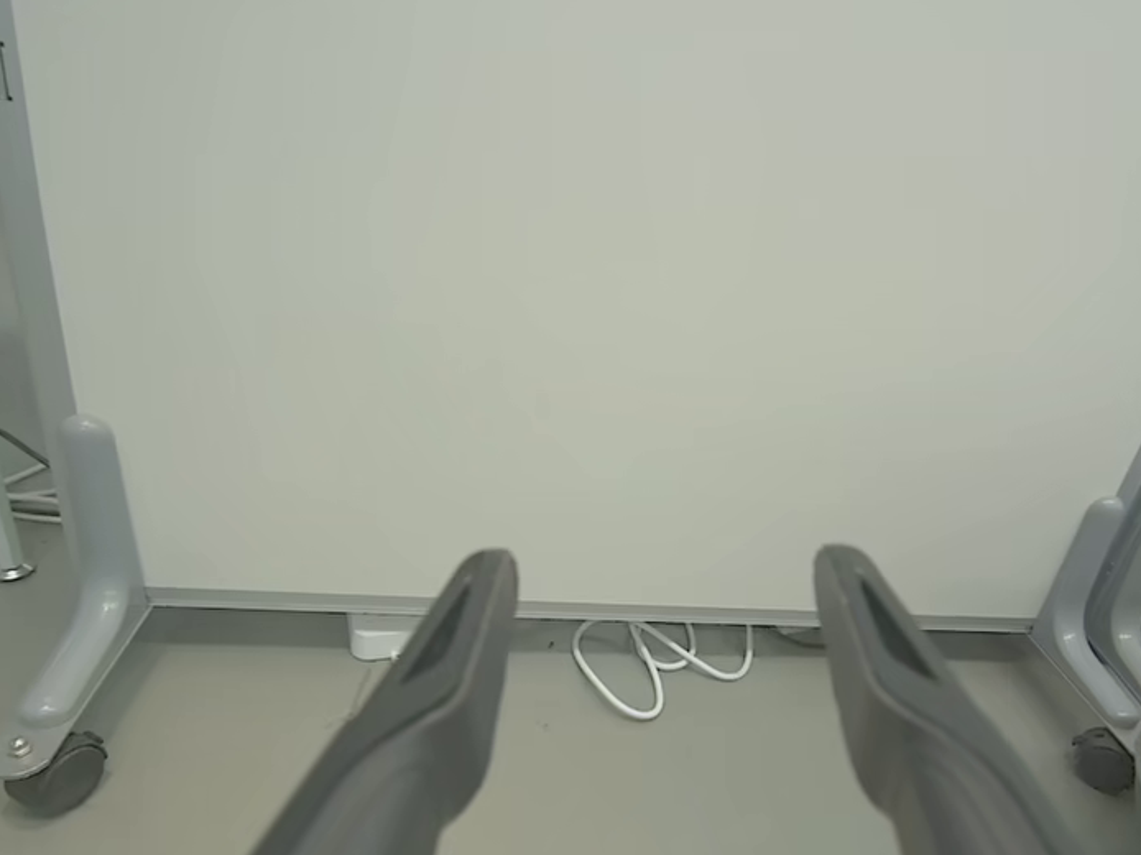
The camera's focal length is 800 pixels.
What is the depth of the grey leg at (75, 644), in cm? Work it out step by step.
Actual size: about 24.4 cm
Endpoints: (49, 764), (118, 457)
Apparent size = sqrt((118 - 49)^2 + (764 - 457)^2) = 315 px
Depth = focal length * actual size / apparent size = 800 * 24.4 / 315 = 62.0 cm
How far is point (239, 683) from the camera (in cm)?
73.6
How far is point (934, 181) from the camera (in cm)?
63.9
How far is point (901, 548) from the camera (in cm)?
82.7
